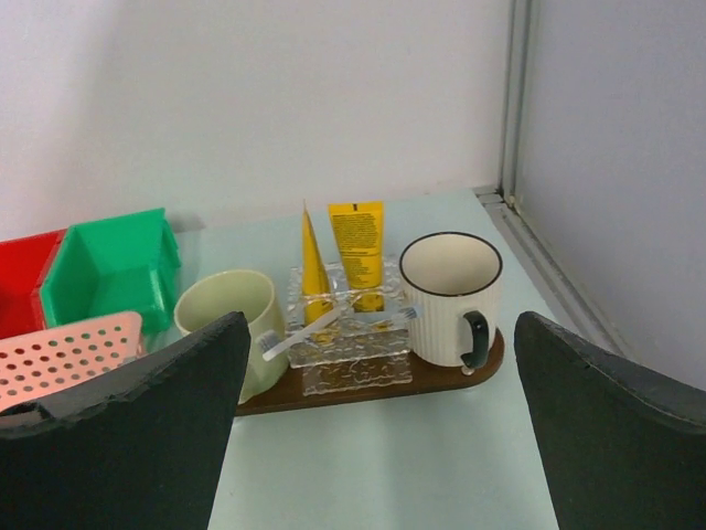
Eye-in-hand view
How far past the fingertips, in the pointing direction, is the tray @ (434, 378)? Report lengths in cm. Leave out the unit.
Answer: 11.8
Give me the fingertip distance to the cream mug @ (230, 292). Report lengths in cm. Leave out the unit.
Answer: 33.1
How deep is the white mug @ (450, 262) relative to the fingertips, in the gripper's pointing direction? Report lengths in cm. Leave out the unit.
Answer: 20.8
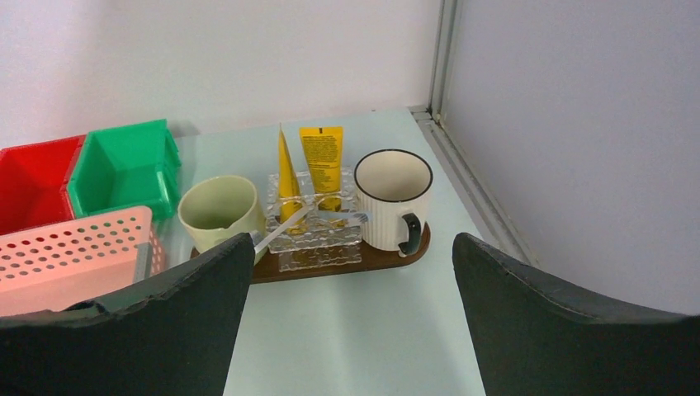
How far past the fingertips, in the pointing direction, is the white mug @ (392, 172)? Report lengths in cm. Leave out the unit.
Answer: 22.2
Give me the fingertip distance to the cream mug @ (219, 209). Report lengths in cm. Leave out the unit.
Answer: 33.1
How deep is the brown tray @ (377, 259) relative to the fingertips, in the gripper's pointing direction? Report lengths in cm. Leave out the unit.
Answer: 14.1
